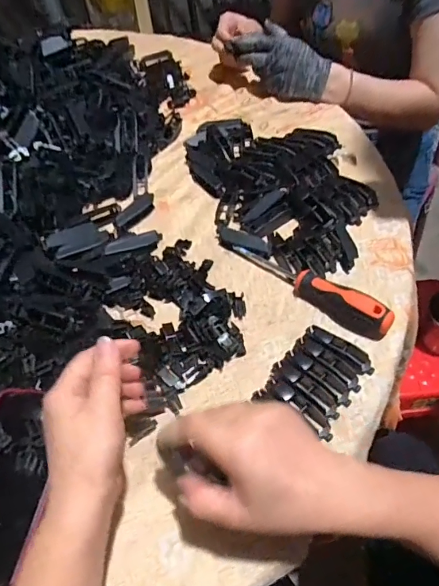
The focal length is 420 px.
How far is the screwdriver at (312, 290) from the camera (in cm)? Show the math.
Edge pixels: (233, 249), (390, 328)
True size across the line of sight ≈ 19.3 cm
Apparent size = √((390 − 233)² + (328 − 249)²) = 176 px
Depth = focal length × true size ÷ apparent size = 420 × 19.3 ÷ 176 = 46.1 cm
